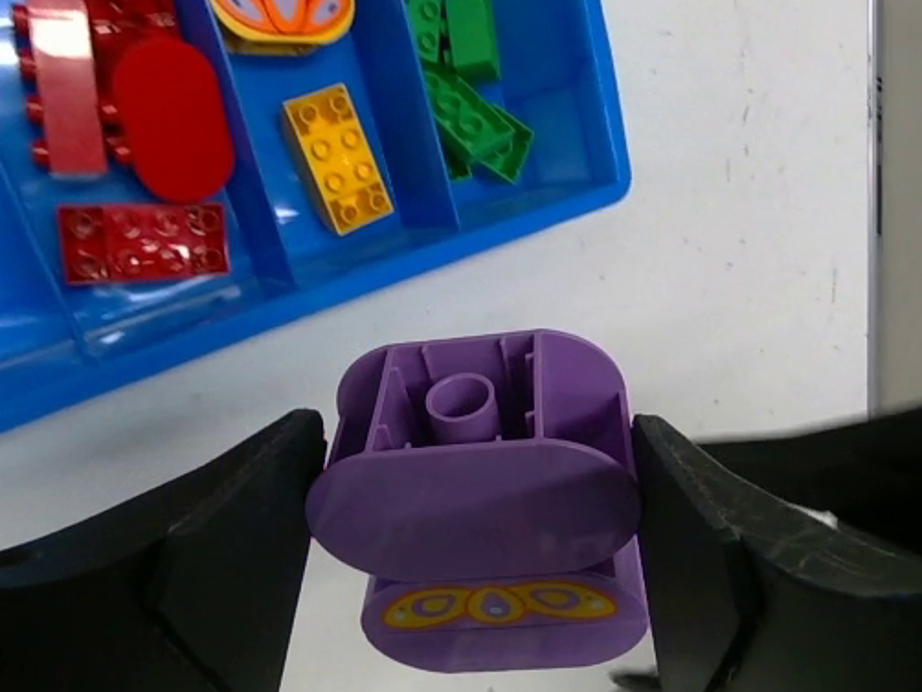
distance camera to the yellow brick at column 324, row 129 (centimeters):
33
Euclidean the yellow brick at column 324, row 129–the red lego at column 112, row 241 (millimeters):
104
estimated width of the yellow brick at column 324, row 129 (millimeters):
32
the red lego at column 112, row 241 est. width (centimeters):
3
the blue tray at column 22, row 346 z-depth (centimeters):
29
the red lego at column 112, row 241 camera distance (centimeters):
29
